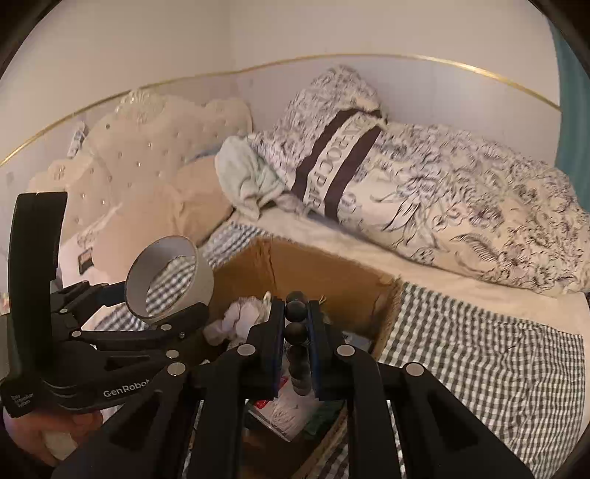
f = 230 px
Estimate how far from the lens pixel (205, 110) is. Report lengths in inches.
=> 46.7 in
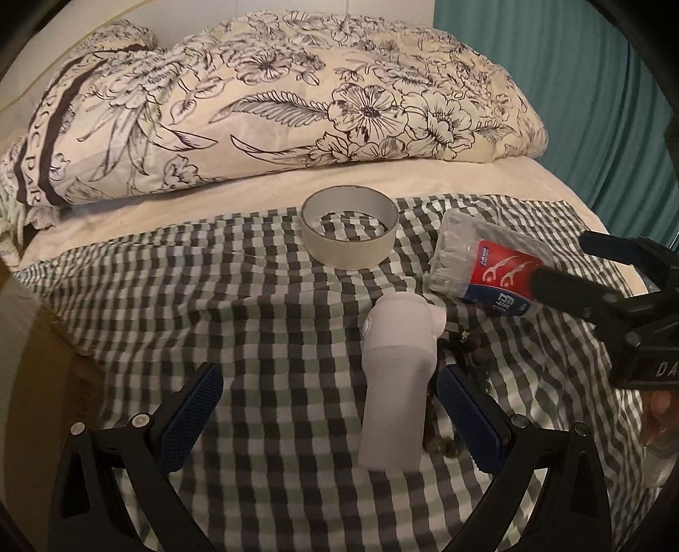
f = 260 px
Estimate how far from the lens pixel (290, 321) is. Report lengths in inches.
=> 6.8 in
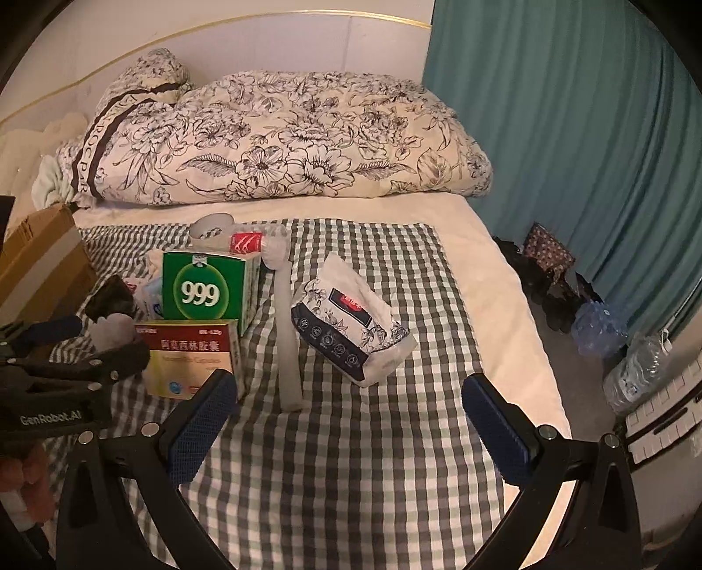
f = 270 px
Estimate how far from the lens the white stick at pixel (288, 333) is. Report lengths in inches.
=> 11.6 in
